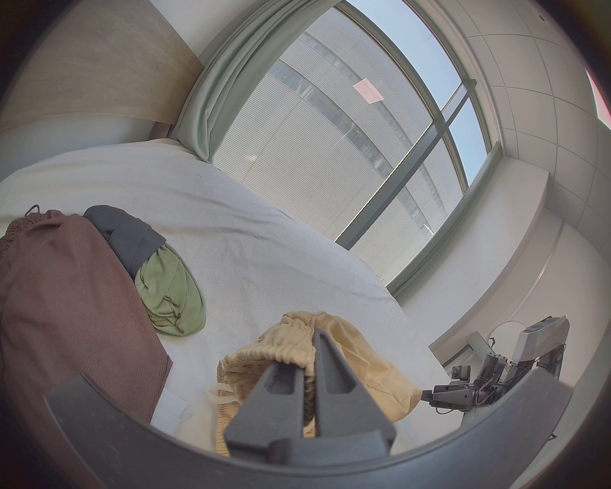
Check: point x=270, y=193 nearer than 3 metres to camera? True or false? true
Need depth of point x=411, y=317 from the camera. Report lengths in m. 1.67 metres
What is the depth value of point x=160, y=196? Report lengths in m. 0.34 metres
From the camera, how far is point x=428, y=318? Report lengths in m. 1.52 metres
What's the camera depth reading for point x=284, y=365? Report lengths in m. 0.06 metres
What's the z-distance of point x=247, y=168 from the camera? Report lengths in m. 1.06 metres
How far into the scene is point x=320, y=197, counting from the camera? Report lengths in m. 1.34 metres
